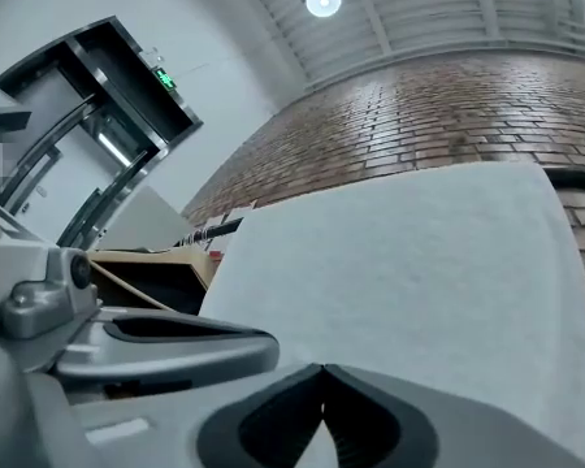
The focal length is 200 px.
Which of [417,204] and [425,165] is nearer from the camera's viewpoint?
[417,204]

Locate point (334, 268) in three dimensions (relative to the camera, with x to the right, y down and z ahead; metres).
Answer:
(0.037, 0.030, 0.168)

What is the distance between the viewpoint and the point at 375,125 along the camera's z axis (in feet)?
2.918

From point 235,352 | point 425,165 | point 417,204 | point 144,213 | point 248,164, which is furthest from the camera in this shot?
point 248,164

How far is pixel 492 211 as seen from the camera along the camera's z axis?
0.118m

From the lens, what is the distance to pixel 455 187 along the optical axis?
0.475ft

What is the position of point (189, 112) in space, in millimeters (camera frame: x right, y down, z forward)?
(-1287, -1513, 2222)

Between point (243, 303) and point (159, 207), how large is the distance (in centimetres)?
118.4

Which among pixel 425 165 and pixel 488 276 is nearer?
pixel 488 276

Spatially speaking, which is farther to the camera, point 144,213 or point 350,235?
point 144,213

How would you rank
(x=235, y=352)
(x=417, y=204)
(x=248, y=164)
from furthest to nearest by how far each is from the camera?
(x=248, y=164), (x=417, y=204), (x=235, y=352)

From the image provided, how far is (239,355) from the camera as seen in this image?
0.088m

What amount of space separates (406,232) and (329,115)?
161.7cm

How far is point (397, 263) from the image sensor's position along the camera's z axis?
0.454 ft

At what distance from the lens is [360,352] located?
117mm

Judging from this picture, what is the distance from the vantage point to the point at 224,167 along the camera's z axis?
7.370 ft

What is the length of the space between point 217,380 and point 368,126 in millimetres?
1119

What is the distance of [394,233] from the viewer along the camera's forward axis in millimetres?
153

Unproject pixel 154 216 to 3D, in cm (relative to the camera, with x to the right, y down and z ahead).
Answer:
(-80.2, -12.3, 106.5)

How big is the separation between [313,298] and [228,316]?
0.393 ft

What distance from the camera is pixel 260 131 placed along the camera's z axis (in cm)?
266.0

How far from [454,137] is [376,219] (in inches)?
26.57

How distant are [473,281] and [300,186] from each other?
75.5cm
